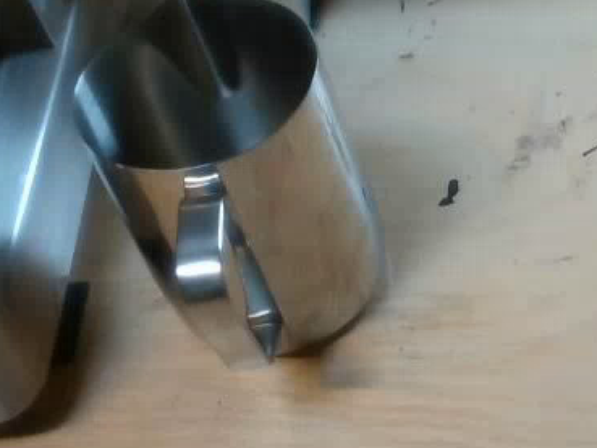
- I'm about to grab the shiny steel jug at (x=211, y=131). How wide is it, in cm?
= 6.6
